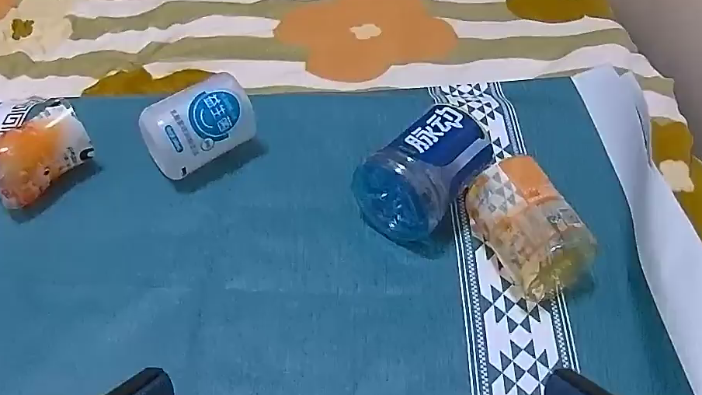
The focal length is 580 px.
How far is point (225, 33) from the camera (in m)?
0.914
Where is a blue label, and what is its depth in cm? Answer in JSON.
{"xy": [213, 114], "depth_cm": 41.0}
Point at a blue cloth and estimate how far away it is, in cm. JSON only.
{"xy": [313, 349], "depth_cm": 34.9}
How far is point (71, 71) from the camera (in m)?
0.881
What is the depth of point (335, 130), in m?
0.479
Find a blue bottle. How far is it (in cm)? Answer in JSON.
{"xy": [408, 184], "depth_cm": 36.3}
